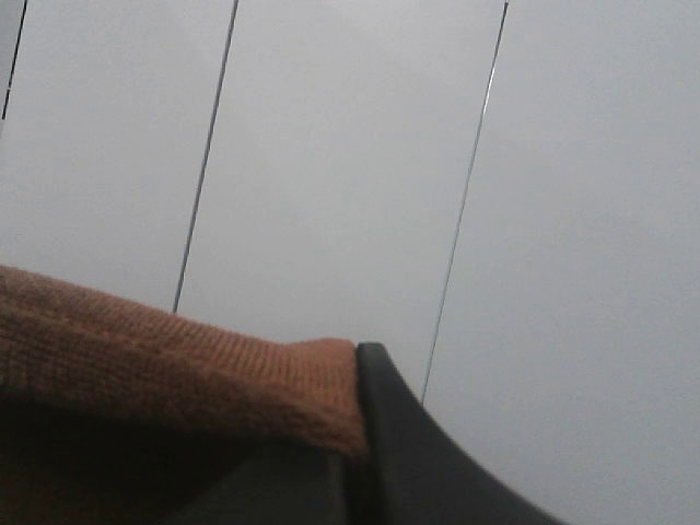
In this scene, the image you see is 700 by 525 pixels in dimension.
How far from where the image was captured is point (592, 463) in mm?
678

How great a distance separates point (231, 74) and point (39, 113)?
0.260 metres

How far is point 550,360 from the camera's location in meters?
0.680

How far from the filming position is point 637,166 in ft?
2.167

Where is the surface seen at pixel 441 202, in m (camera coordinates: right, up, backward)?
(0.115, 0.051, -0.690)

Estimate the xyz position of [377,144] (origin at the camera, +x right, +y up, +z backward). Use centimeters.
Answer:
(3.5, 12.5, -69.3)

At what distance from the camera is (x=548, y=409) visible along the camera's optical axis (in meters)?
0.683

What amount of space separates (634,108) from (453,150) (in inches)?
8.49

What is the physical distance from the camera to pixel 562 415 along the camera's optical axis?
0.681m

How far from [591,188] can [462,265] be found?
17.9 centimetres

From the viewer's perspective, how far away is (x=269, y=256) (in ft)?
2.343

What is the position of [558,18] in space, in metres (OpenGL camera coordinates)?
(0.249, 0.270, -0.662)

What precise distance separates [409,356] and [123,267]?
1.295 ft

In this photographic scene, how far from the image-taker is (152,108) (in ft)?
2.349

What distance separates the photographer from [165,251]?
72.6 cm

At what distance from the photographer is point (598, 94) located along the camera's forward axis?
2.167ft

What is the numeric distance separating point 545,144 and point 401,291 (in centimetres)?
25.1

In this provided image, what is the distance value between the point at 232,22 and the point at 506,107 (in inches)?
14.18
